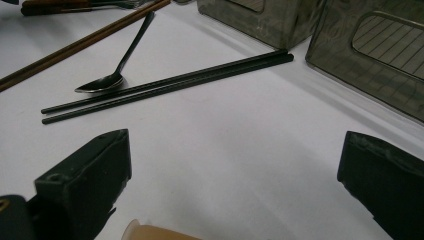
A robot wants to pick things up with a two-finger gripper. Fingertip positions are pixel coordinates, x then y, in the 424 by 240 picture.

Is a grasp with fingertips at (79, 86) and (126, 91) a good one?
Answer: No

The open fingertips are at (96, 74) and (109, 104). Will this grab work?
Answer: Yes

